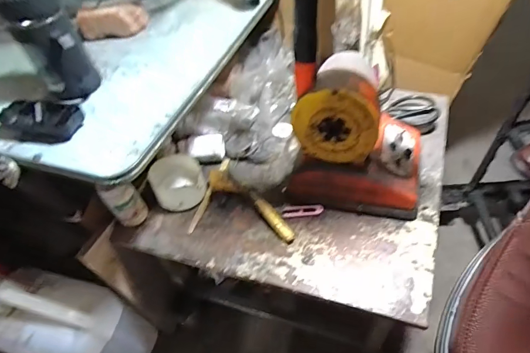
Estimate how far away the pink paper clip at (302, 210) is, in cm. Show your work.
Opposite edges: (280, 211), (324, 210)
Actual size ≈ 8.0 cm
Size in pixels = √((324 - 280)² + (211 - 210)²) = 44 px
Focal length ≈ 340 px
Depth = focal length × actual size / size in pixels = 340 × 8.0 / 44 = 61.8 cm
